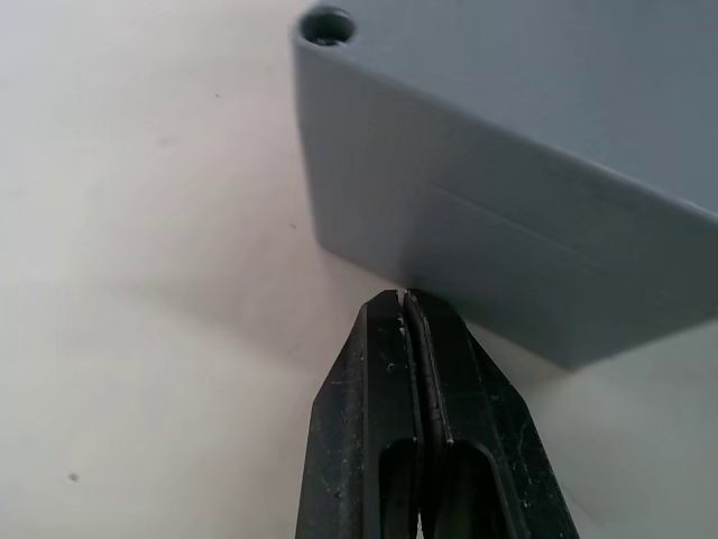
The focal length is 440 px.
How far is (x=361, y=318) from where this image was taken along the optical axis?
8.0cm

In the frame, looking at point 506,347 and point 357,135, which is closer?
point 357,135

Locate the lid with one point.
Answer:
(537, 66)

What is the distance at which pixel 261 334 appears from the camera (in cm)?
10.0

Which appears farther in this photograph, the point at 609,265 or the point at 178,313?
the point at 178,313

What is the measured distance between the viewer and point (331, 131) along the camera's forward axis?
0.062 metres

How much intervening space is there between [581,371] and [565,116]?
6.7 centimetres

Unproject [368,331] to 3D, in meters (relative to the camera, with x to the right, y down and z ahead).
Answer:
(0.001, 0.011, 0.074)

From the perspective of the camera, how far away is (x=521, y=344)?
0.094 meters

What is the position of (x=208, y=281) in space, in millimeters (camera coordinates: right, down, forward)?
(-36, 3, 105)

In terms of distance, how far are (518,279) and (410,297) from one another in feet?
0.079

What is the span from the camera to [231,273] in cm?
10.6

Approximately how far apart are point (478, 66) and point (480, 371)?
0.043 m

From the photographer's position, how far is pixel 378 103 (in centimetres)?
5.6

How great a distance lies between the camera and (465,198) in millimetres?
61

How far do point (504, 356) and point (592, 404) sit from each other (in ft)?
0.077

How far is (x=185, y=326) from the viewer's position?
10.0 centimetres
